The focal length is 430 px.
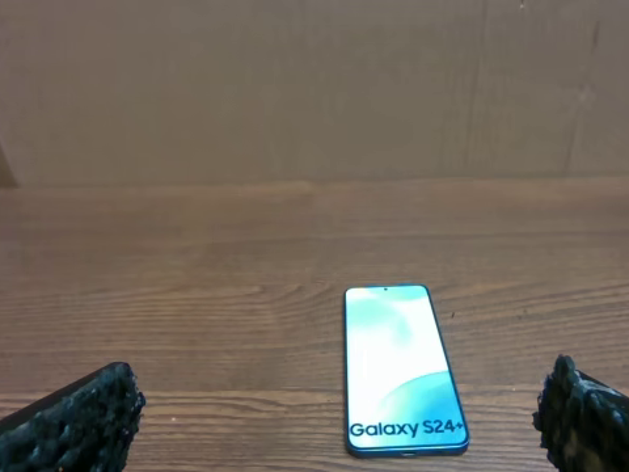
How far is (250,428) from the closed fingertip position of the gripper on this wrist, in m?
0.208

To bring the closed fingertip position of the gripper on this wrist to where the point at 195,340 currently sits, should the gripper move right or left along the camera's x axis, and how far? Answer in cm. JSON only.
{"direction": "left", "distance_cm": 10.2}

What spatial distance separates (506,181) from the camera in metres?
0.576

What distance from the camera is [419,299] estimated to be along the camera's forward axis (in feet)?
1.177

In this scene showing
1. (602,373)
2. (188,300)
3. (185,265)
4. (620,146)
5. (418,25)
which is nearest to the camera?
(602,373)

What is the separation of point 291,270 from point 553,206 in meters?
0.335

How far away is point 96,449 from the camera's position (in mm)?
86

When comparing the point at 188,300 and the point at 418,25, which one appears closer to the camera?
the point at 188,300

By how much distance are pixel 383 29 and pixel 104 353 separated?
46.4 centimetres

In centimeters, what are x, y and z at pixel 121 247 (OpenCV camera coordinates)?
(-21.4, 1.2, 49.2)

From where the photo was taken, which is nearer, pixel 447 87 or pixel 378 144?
pixel 447 87

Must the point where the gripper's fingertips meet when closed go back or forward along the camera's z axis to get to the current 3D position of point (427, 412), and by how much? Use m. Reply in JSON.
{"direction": "forward", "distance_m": 0.170}

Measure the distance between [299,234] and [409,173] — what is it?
0.694 feet

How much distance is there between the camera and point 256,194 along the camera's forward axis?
589 millimetres

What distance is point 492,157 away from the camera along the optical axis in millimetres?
586

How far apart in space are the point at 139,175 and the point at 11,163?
184mm

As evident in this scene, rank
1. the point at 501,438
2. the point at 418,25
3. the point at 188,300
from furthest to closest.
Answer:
the point at 418,25 → the point at 188,300 → the point at 501,438

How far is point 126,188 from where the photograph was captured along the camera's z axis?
0.640 metres

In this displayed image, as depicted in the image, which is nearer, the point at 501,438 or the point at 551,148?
the point at 501,438

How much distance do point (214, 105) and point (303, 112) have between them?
0.119 m

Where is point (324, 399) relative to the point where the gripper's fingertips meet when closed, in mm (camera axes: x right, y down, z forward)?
(0, 78, 196)

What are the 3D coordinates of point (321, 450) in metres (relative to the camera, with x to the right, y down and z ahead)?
(0.005, 0.131, 0.259)

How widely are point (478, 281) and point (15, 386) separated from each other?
38.3 centimetres

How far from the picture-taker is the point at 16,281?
0.446 metres

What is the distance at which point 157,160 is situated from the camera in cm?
62.4

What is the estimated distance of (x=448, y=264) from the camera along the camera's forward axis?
0.416 meters

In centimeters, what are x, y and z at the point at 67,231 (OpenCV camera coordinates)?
(-29.5, -0.5, 53.3)
